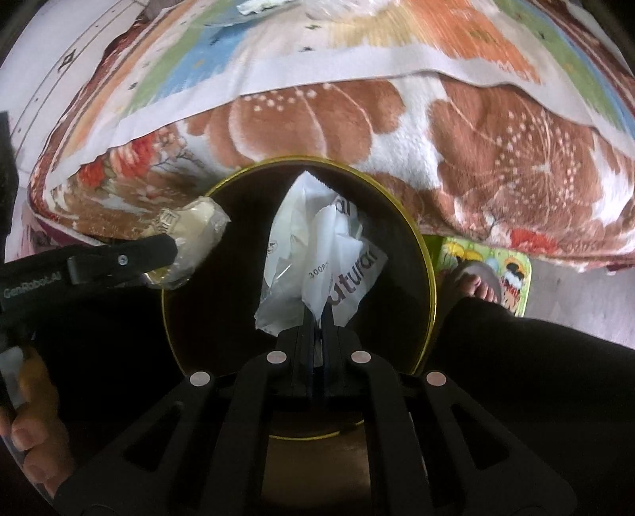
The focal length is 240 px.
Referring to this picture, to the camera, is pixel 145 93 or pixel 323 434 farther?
pixel 145 93

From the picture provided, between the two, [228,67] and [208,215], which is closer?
[208,215]

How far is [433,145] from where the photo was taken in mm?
161

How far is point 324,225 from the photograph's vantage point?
0.372ft

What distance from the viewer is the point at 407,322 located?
170 millimetres

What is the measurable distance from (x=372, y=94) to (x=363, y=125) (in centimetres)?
2.6

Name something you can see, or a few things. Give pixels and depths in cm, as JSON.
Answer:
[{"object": "white wrapper", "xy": [318, 254], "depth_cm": 10.9}, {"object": "bin", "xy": [421, 246], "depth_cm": 16.3}]

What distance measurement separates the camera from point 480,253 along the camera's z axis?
0.377 meters

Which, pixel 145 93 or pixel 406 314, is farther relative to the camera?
pixel 145 93

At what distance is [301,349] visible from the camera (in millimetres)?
85

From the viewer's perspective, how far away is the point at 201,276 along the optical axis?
255 millimetres

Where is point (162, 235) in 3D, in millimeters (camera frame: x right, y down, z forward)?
(-87, -9, 120)

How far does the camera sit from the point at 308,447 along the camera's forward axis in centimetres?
18.8

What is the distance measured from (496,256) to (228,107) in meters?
0.476

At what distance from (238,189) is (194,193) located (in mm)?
93

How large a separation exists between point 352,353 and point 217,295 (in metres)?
0.238

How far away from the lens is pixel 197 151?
20.4 cm

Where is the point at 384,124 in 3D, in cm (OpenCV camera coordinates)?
(5.2, -9.5, 16.0)
